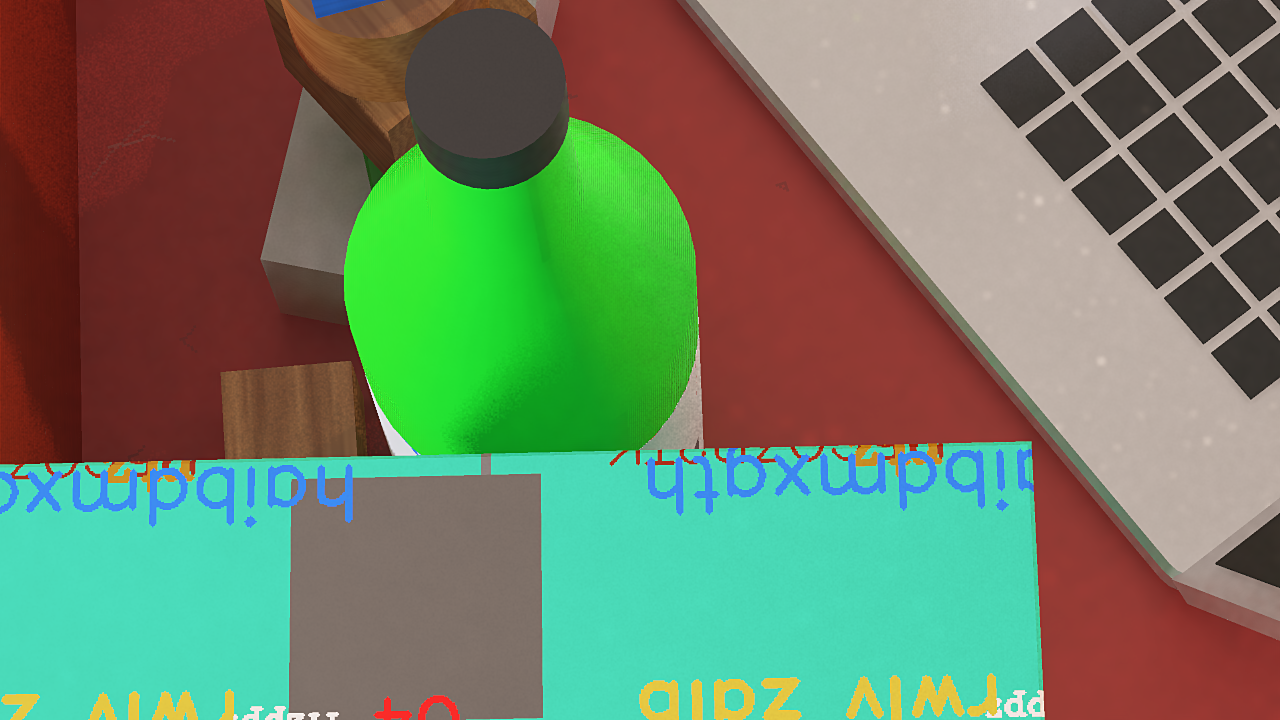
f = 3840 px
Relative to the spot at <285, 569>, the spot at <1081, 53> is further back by 0.339 metres.
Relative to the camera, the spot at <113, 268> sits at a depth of 1.025 metres.
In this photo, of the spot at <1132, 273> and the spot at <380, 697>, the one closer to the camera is the spot at <380, 697>.
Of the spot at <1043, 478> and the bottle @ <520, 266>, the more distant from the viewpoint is the spot at <1043, 478>.
